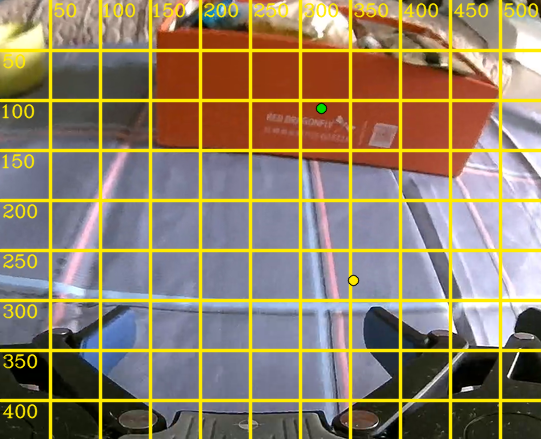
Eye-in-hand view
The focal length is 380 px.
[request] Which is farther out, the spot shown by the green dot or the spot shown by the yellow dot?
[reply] The spot shown by the green dot.
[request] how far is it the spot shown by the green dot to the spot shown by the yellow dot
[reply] Roughly 13.4 cm.
